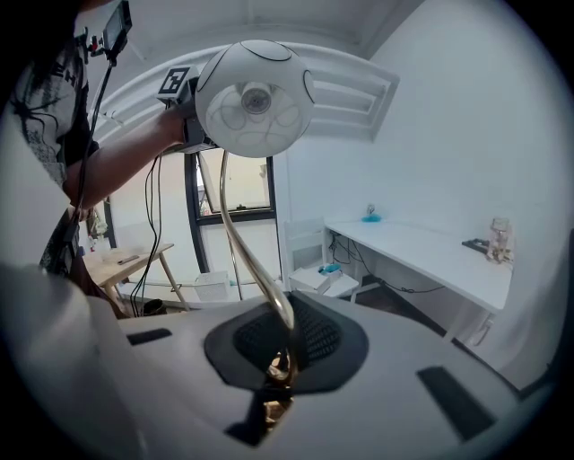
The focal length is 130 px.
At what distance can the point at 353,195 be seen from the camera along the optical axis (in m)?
1.21

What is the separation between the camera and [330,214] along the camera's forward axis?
47.82 inches

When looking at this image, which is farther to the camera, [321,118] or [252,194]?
[252,194]

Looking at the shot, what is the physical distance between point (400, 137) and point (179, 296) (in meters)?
2.45

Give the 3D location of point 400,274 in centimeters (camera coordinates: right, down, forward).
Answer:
(99.4, 41.6, 97.7)

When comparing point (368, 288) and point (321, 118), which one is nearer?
point (321, 118)

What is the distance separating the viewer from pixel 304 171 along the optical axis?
111.6 centimetres

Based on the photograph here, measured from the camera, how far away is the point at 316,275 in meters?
0.86

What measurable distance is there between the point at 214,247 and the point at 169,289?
0.91 m

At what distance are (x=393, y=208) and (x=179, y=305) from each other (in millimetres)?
2414

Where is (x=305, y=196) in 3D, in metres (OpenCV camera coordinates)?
(0.137, -0.278, 1.156)

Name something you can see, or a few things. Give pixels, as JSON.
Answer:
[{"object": "globe", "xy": [254, 98]}, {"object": "stem", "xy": [260, 269]}, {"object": "table", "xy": [430, 256]}]

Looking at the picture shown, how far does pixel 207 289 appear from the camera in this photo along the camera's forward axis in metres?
1.16

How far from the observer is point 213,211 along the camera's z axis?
1.57m

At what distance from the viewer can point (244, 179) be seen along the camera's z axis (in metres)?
1.45

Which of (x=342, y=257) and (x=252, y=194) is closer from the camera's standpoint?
(x=342, y=257)

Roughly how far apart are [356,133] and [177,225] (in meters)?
2.14

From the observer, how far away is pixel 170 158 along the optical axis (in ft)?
3.69
